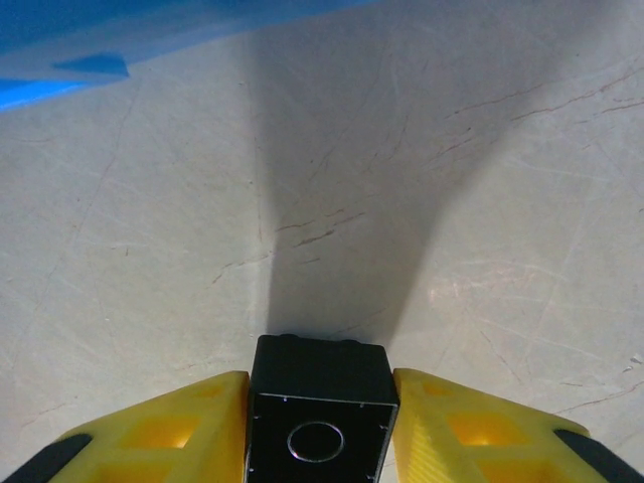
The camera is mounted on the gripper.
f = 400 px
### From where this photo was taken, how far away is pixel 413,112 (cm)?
Depth: 8.2 cm.

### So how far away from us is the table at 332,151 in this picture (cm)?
8.4 cm from the camera.

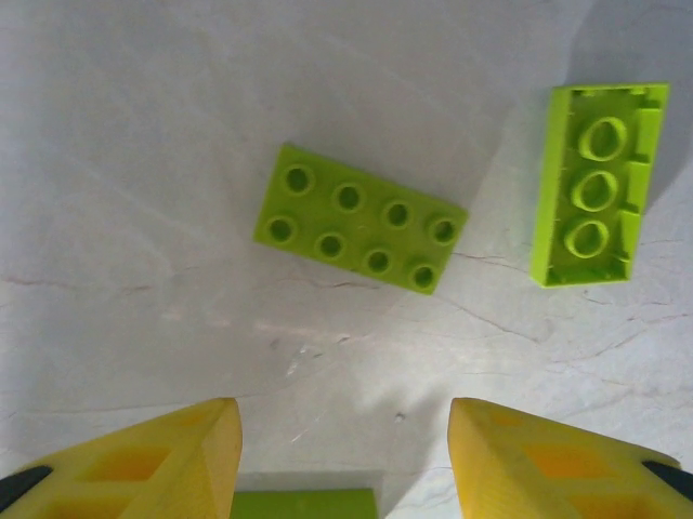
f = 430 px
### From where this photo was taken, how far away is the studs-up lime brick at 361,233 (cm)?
Depth: 13.4 cm.

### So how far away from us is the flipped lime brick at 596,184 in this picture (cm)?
13.7 cm from the camera.

